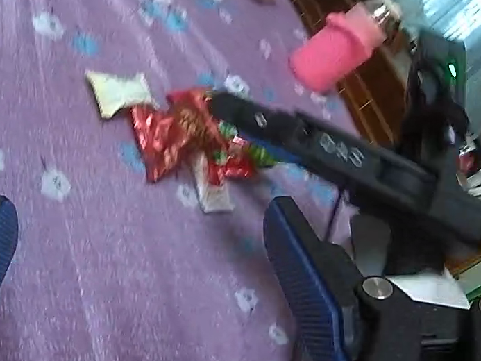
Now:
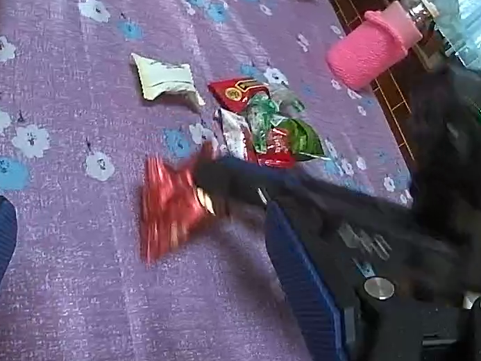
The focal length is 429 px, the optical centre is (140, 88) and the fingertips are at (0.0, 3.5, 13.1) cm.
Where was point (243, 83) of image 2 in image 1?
[203, 93]
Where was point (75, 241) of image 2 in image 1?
[32, 261]
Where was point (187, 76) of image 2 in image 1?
[144, 89]
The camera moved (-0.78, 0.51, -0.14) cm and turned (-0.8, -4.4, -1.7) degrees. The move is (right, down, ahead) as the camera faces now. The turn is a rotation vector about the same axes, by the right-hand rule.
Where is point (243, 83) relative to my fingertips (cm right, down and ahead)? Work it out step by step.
Match in image 1: (203, 93)
Lens distortion: small
Without the rotation = (203, 93) rotated by (0.8, 4.4, 1.7) degrees = (237, 89)
Parallax in x = 237 - 243 = -6 px, too small to triangulate
Depth by eye ≈ 34.3 cm
Right of the camera ≈ 8.4 cm
Down from the camera ≈ -0.4 cm
Offset = (right, down, depth) - fingertips = (8.4, -0.4, 34.3) - (0.0, 3.5, 13.1) = (8.4, -3.9, 21.2) cm
Between the fingers? no
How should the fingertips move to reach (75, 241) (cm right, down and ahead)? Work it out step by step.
Match in image 1: (32, 261)
Lens distortion: too large to triangulate
Depth by eye ≈ 18.4 cm
Right of the camera ≈ -3.0 cm
Down from the camera ≈ 6.9 cm
Offset = (right, down, depth) - fingertips = (-3.0, 6.9, 18.4) - (0.0, 3.5, 13.1) = (-3.0, 3.4, 5.3) cm
Between the fingers? no
